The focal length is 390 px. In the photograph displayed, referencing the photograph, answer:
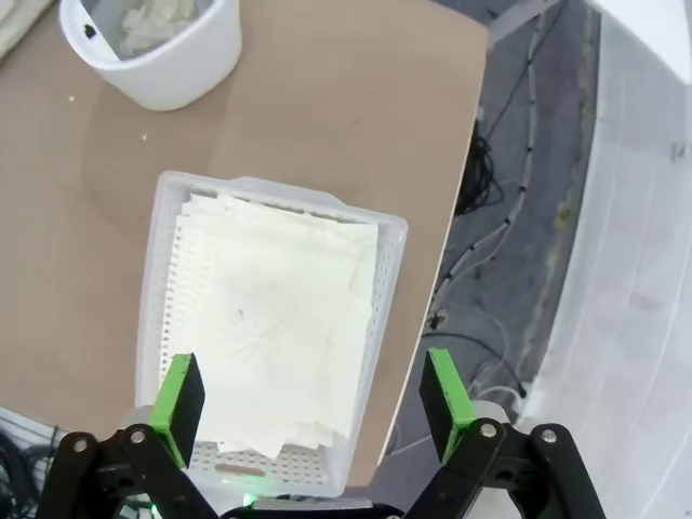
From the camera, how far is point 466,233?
4.512 ft

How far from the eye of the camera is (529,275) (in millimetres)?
1441

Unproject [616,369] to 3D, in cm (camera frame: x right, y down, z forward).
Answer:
(91.1, 33.9, 107.5)

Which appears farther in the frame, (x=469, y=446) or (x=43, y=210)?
(x=43, y=210)

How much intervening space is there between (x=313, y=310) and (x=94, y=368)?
0.260m

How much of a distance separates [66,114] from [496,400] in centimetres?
165.0

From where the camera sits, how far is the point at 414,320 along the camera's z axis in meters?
0.428

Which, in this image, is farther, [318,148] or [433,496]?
[318,148]

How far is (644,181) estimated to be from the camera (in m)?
1.111

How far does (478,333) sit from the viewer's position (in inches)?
56.63

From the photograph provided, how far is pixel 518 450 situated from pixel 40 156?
18.68 inches

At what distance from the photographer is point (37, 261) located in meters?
0.336

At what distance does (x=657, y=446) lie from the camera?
82.0 cm

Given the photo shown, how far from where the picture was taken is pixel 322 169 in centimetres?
38.5

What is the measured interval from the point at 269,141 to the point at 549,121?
1436 millimetres

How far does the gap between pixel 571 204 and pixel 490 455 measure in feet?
5.405

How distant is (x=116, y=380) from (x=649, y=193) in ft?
5.126

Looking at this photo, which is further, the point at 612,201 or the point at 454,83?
the point at 612,201

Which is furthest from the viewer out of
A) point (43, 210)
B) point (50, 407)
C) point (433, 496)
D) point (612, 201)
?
point (612, 201)

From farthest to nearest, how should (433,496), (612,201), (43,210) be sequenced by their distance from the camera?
(612,201) → (43,210) → (433,496)

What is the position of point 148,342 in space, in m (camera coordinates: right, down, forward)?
(-0.175, 0.065, 0.314)

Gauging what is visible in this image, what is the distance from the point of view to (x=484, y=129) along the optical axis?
4.377 feet

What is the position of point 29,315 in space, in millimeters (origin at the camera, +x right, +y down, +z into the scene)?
(-361, 53, 342)
